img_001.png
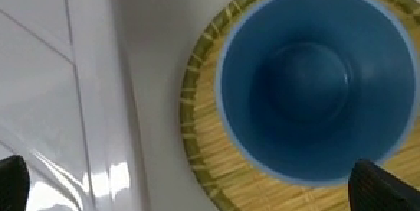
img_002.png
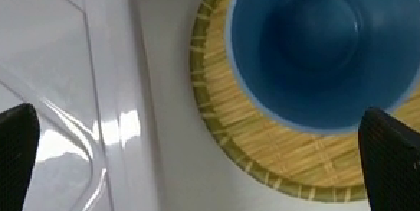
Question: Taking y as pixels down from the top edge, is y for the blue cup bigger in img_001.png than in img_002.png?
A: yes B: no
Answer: A: yes

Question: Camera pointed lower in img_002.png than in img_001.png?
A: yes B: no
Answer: A: yes

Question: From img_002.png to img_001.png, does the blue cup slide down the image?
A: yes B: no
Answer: A: yes

